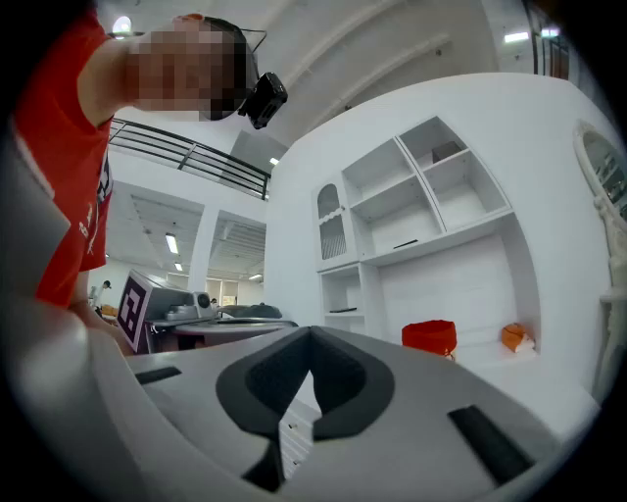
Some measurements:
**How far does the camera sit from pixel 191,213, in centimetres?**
203.2 centimetres

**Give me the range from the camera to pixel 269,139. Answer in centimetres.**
321.9 centimetres

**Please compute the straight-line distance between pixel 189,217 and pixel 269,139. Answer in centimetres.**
272.7 centimetres

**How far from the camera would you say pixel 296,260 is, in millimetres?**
1523 millimetres

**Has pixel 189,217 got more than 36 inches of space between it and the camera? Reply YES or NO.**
YES

